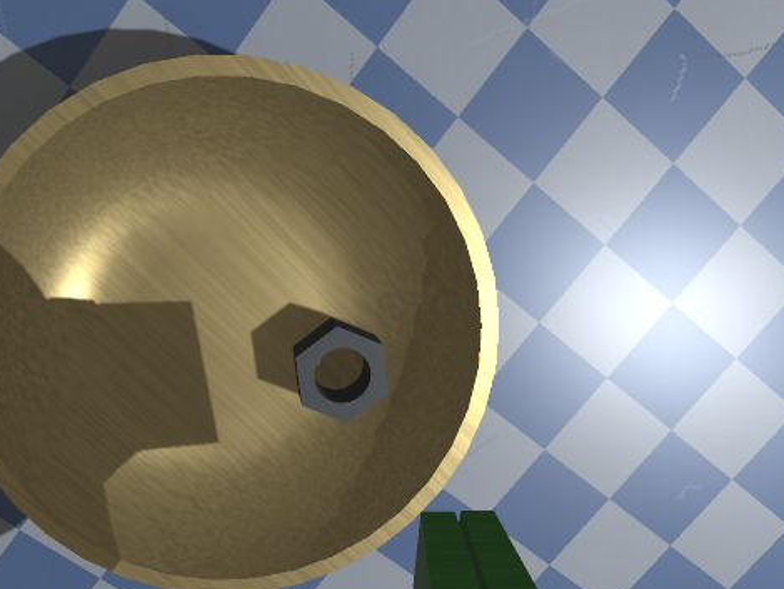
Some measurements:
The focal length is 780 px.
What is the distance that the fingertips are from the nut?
2.1 in
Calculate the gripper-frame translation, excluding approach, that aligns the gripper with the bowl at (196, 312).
1.4 in to the left, 0.4 in up
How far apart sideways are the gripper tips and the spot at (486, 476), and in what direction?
0.9 in to the right
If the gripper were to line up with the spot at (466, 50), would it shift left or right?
Right
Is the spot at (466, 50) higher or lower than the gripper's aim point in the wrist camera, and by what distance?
2.2 in up
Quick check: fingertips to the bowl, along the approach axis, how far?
2.4 in
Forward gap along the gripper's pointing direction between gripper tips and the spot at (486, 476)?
2.4 in
